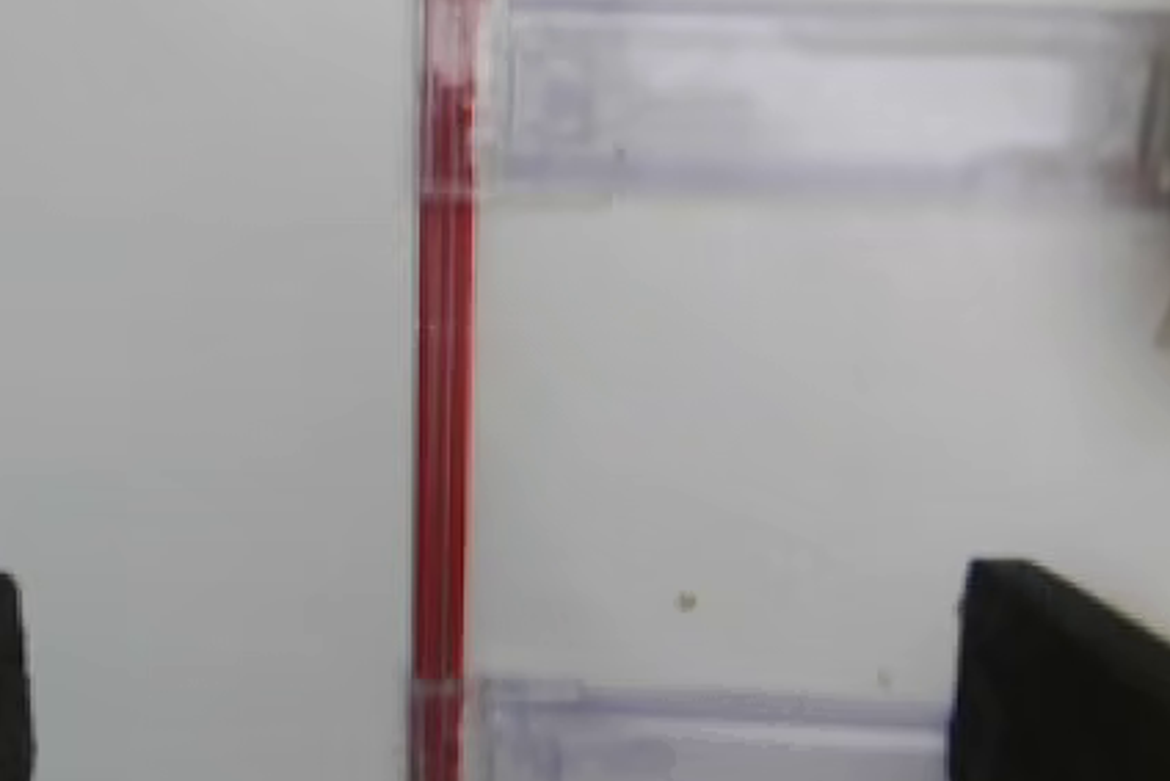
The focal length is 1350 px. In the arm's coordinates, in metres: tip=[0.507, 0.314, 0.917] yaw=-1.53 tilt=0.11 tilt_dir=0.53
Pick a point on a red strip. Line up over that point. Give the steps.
Red strip: at (445, 660)
Spot straight below the gripper: (521, 291)
Gap right in the image ≈ -0.015 m
Gap up in the image ≈ -0.080 m
Image right, in the arm's axes = (cos(yaw), sin(yaw)) = (cos(-1.53), sin(-1.53)) = (0.041, -0.999)
Image up, in the arm's axes = (-sin(yaw), cos(yaw)) = (0.999, 0.041)
Move = gap right · image right + gap up · image up = -0.015 · (0.041, -0.999) + (-0.080) · (0.999, 0.041) = (-0.081, 0.012) m
Target = tip + move = (0.507, 0.314) + (-0.081, 0.012) = (0.426, 0.326) m
Distance to move = √((-0.081)² + 0.012²) = 0.082 m
Lined up already (within 0.02 m)? 0.082 ≥ 0.02, so no
